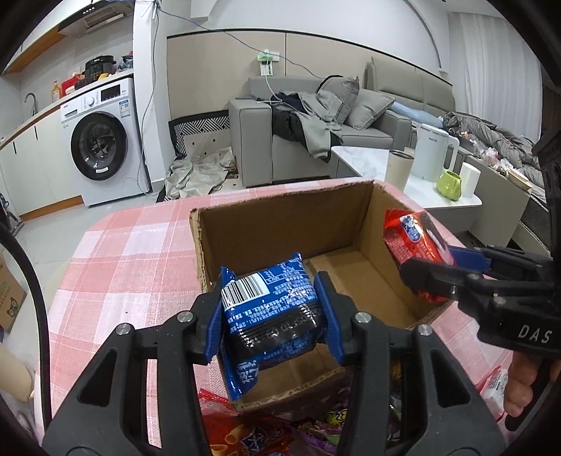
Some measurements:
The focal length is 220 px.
Query: So how far away from us is the spot at pixel (429, 328) in this picture?
A) 6.2 centimeters
B) 10.6 centimeters
C) 3.6 centimeters
D) 2.1 centimeters
Result: A
Query: Between the spot at pixel (257, 303) and the spot at pixel (148, 256), what's the distance?
A) 24.1 centimeters
B) 16.1 centimeters
Result: A
Query: As seen in the photo, which lies farther from the camera: the spot at pixel (257, 303) or the spot at pixel (194, 211)?
A) the spot at pixel (257, 303)
B) the spot at pixel (194, 211)
Result: B
